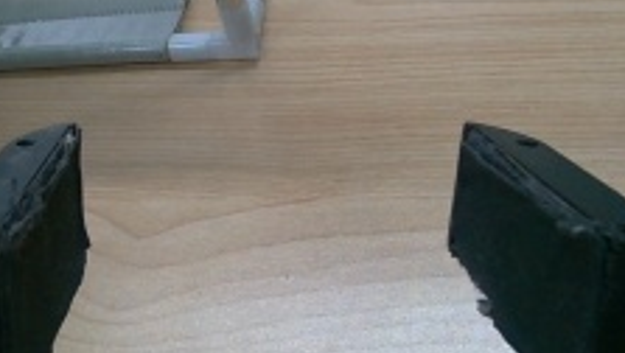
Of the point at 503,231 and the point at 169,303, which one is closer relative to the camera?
the point at 503,231

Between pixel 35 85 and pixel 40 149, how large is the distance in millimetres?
180

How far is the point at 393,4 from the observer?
24.6cm

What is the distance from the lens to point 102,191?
0.211 m

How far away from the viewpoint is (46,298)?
3.04 inches

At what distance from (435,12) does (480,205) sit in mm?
161

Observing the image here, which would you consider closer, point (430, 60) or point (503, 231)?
point (503, 231)

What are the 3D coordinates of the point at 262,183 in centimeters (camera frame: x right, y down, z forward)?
(-1.8, 0.2, 20.8)

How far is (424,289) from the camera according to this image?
0.605ft

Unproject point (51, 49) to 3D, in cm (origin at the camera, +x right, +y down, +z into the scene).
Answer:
(-11.1, -5.4, 24.4)

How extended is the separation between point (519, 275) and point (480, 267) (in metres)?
0.010

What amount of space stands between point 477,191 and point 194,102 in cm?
15.2

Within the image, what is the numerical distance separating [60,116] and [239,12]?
8.4 centimetres

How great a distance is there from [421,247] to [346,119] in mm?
54

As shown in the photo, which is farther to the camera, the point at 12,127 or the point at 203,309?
the point at 12,127

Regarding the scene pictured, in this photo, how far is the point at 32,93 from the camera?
0.241 meters

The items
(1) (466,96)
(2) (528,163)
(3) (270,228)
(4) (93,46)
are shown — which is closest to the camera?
(2) (528,163)

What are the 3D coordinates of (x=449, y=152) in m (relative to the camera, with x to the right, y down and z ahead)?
(0.044, -0.008, 0.208)

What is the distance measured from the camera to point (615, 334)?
76 mm

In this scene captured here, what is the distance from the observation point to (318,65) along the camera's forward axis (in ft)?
0.764

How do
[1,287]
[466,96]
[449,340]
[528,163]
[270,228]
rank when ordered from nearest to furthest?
[1,287] < [528,163] < [449,340] < [270,228] < [466,96]

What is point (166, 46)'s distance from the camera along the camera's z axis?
237 millimetres

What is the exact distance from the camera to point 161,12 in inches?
9.98
